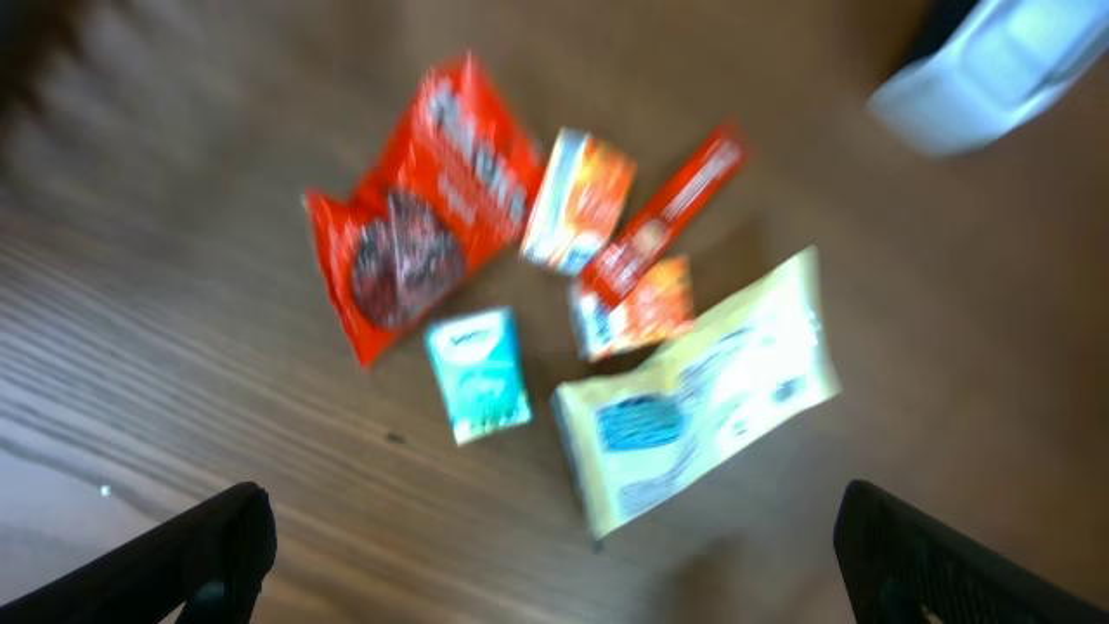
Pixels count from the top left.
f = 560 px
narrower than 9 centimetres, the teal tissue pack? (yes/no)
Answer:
yes
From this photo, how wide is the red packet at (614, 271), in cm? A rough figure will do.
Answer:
approximately 3 centimetres
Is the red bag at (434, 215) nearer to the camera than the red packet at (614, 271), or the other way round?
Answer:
the red bag
